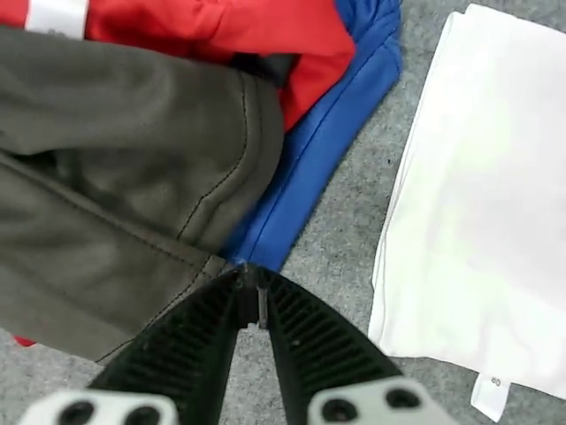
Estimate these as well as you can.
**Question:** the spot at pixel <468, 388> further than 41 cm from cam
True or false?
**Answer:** False

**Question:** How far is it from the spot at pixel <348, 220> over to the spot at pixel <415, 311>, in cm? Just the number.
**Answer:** 5.3

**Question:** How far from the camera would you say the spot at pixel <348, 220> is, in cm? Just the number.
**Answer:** 18.4

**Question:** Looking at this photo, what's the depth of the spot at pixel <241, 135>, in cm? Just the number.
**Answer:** 13.9

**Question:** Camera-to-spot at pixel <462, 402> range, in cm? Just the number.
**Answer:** 19.4

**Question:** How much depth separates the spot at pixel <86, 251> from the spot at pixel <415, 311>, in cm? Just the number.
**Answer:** 4.8

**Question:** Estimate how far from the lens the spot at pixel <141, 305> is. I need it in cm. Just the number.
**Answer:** 15.1

